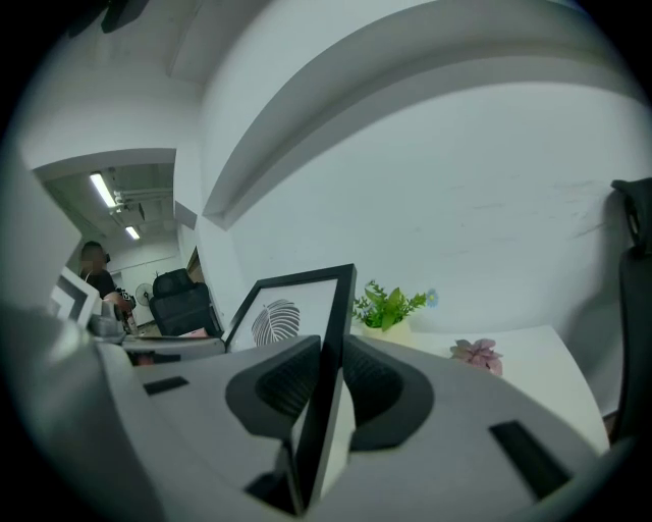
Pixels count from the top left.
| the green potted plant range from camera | 336 millimetres |
